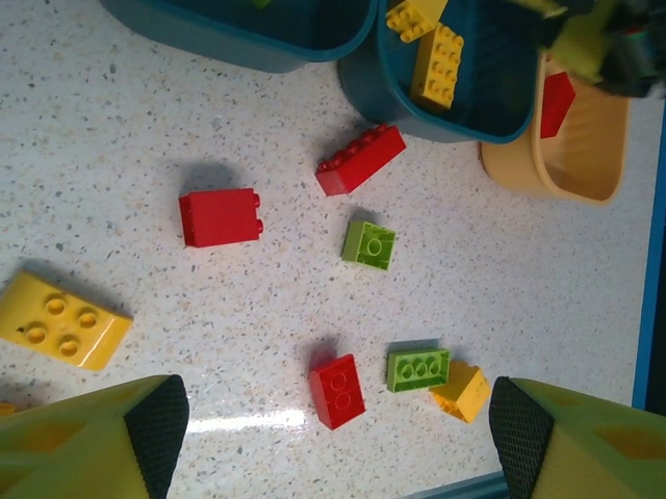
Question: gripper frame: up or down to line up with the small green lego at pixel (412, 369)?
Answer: Down

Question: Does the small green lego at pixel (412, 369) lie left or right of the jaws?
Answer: Right

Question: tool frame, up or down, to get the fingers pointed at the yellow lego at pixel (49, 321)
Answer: Down

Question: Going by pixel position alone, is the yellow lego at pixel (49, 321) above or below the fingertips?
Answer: Above

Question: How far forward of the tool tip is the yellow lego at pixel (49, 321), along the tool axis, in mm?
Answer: 94 millimeters

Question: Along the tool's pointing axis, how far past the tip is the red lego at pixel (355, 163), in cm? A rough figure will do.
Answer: 21 centimeters

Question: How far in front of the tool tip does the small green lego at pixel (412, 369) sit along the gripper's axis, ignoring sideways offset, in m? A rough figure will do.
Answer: 0.19 meters

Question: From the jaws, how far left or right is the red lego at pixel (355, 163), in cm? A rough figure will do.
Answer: 1 centimeter to the right

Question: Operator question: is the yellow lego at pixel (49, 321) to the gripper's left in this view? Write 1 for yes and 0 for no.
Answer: 1

